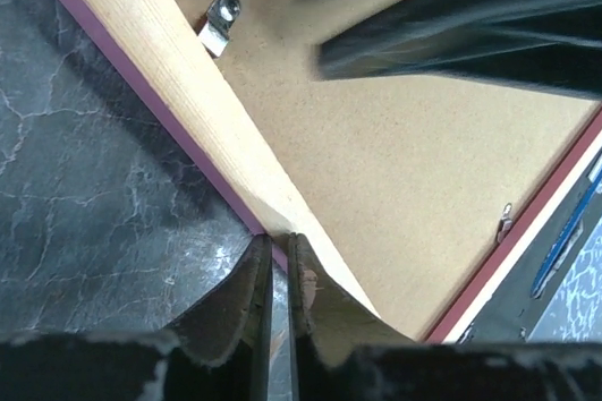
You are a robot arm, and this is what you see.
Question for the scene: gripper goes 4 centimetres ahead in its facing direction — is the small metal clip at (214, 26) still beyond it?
no

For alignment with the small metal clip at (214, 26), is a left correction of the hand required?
yes

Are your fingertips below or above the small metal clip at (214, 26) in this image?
below

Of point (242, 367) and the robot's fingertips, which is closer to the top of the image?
the robot's fingertips

